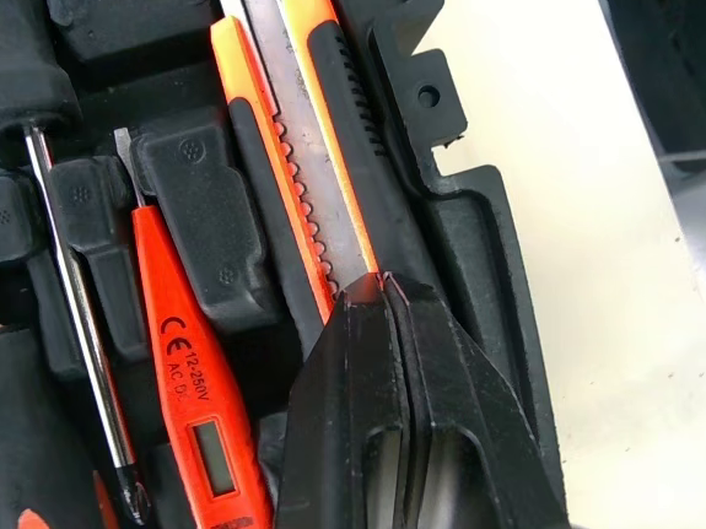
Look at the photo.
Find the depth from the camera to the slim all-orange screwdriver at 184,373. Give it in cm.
Along the camera's viewing axis, the slim all-orange screwdriver at 184,373 is 10.3 cm out.

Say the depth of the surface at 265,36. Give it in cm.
The distance from the camera to the surface at 265,36 comes out to 10.6 cm.

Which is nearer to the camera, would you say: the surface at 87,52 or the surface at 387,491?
Looking at the surface at 87,52 and the surface at 387,491, what sits nearer the lens is the surface at 387,491.

